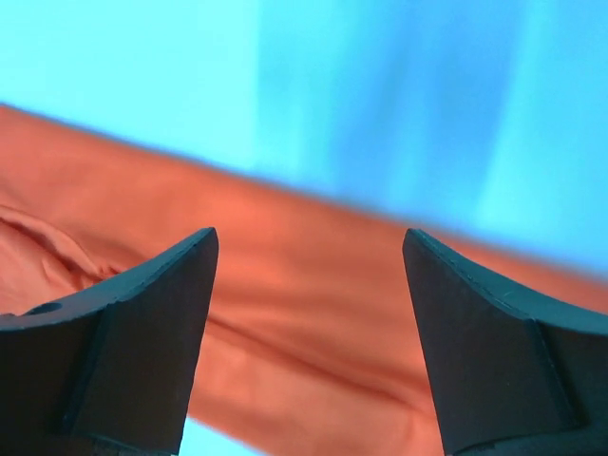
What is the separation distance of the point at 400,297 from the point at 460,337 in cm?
15.3

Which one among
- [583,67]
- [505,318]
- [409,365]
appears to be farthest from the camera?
[409,365]

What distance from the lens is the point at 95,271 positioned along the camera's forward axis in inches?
11.74

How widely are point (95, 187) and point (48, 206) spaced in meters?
0.06

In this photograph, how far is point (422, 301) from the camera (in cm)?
12.3

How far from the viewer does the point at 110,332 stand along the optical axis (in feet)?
0.24

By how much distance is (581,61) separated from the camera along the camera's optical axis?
178 millimetres

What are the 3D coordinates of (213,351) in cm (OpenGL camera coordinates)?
(-7.1, -10.3, -29.3)

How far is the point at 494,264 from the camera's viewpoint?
21.1 cm

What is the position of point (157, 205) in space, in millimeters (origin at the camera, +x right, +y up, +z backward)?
(-108, 12, -276)

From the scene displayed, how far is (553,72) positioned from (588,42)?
0.02m

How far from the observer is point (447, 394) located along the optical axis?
0.332ft

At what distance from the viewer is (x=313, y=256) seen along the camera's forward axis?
0.845 ft

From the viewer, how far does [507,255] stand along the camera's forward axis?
208mm

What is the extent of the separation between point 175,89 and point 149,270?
0.646 feet

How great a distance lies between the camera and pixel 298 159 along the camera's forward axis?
0.24 meters

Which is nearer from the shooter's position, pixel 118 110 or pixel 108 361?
pixel 108 361

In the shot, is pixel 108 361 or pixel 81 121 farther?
pixel 81 121

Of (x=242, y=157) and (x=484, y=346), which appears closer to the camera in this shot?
(x=484, y=346)

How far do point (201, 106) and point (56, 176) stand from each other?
149 millimetres

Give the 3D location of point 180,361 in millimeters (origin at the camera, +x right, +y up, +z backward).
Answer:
(-35, -41, -108)

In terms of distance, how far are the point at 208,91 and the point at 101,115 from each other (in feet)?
0.31

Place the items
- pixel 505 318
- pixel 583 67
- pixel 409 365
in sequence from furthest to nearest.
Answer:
pixel 409 365 > pixel 583 67 > pixel 505 318
